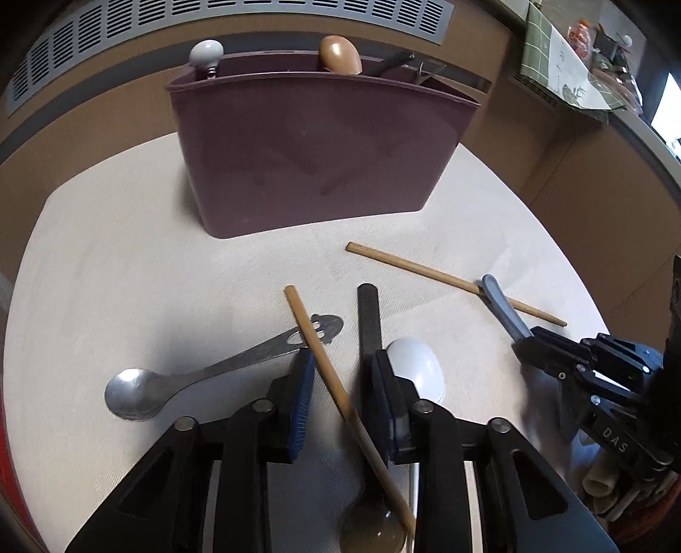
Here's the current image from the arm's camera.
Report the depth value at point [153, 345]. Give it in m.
0.114 m
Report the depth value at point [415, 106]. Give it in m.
0.117 m
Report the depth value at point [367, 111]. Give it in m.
0.114 m
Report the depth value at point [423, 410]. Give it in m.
0.075 m
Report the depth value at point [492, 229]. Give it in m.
0.220 m
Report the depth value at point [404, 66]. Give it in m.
0.153 m
